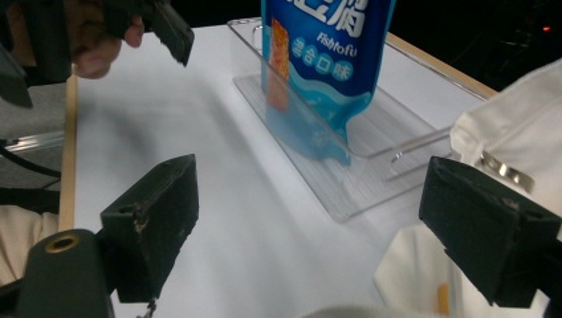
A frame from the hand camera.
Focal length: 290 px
From the viewpoint of this photo, the pouch at (325, 60) is 8.5 in away.
Looking at the metal clip at (506, 171) and pixel (268, 137), the one further back is pixel (268, 137).
From the lens, pixel (233, 256) is about 8.5 in away.
